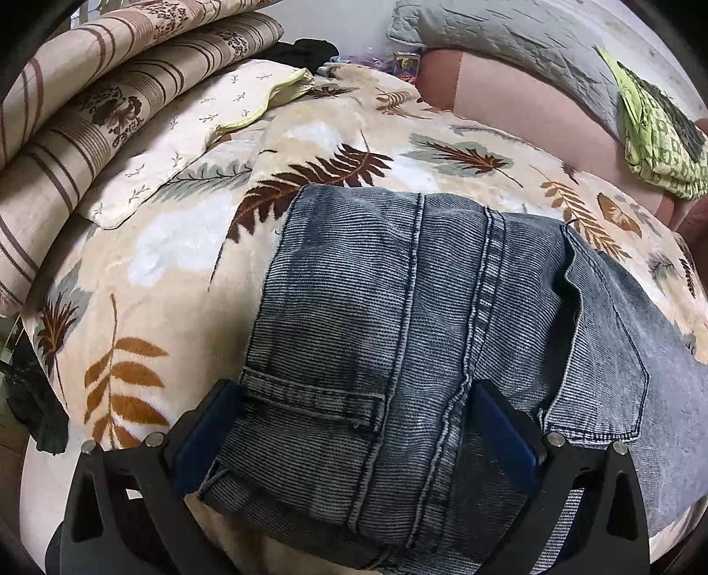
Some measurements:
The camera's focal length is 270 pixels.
Estimate the camera's range to point (494, 364). [centimeters] Tell me briefly. Answer: Estimated at 10.4 cm.
faded blue denim pants visible? True or false? Answer: True
Find the distance between the leaf-print fleece bed blanket at pixel (186, 248) and the camera. [centimeters] Tell me briefly. Answer: Maybe 15.7 cm.
